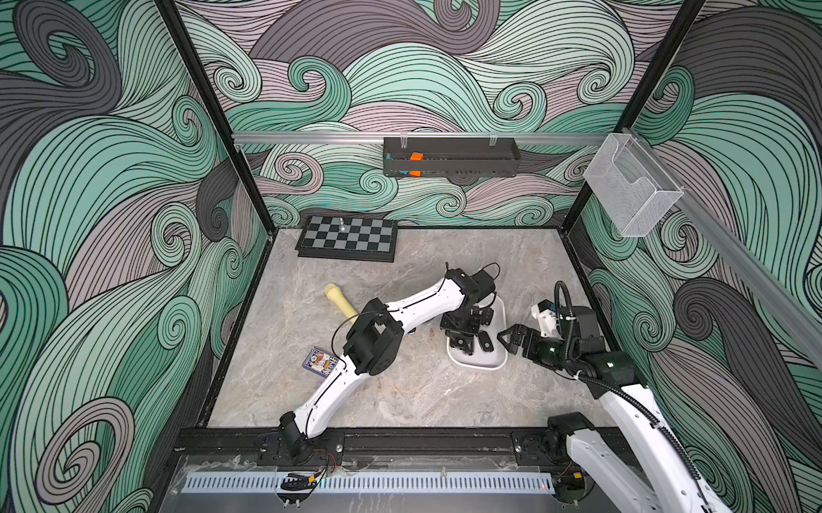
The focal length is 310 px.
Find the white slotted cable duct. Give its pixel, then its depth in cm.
(545, 482), 71.2 cm
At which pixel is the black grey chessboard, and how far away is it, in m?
(323, 236), 1.155 m
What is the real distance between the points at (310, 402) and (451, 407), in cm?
37.4
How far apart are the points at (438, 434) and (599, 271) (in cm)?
77.0
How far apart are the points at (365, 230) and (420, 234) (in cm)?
21.4
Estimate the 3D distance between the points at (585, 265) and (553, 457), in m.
0.71
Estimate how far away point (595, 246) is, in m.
1.10
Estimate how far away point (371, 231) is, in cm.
117.4
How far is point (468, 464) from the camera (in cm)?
73.4
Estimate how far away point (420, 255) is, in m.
1.15
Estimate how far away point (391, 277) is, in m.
1.09
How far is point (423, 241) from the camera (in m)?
1.19
